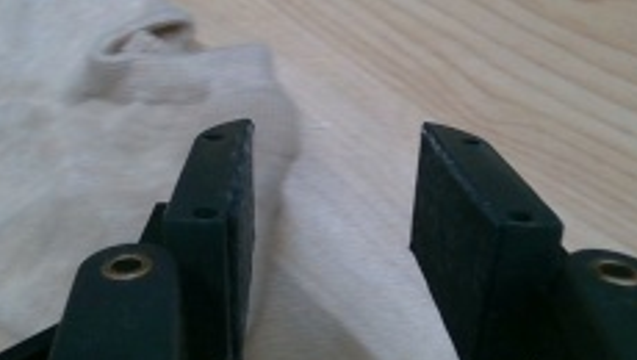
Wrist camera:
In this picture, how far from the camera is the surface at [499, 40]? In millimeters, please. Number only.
178
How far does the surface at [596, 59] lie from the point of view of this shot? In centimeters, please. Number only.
17.6
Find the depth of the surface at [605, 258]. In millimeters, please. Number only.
72
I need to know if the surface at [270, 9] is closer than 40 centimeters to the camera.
yes
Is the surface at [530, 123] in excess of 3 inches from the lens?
yes
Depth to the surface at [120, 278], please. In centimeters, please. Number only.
6.6
